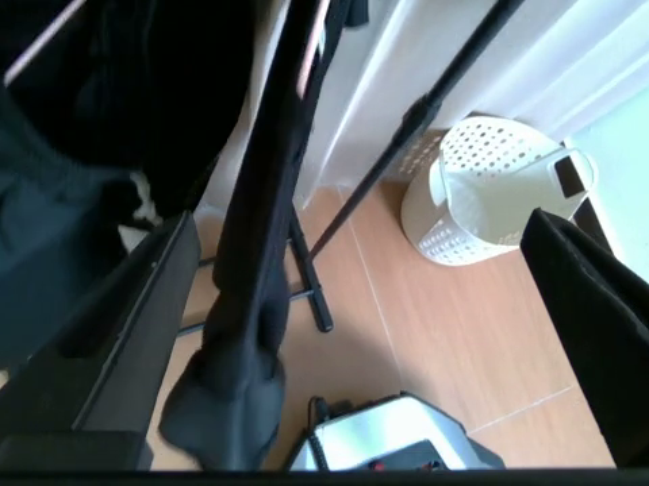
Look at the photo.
Between the spot at pixel 415,27 and the spot at pixel 404,438, which is further from where the shot was taken?
the spot at pixel 404,438
Between the spot at pixel 515,223 and the spot at pixel 442,236, which is further from where the shot was taken?
the spot at pixel 515,223
At what distance from the camera does the spot at pixel 483,226 appear (m)?
around 1.48 m
What's the distance to the spot at pixel 321,266 from the camera position (m)?
around 1.34 m
How far is the spot at pixel 483,226 from the spot at pixel 442,236 (m)?
around 0.35 m
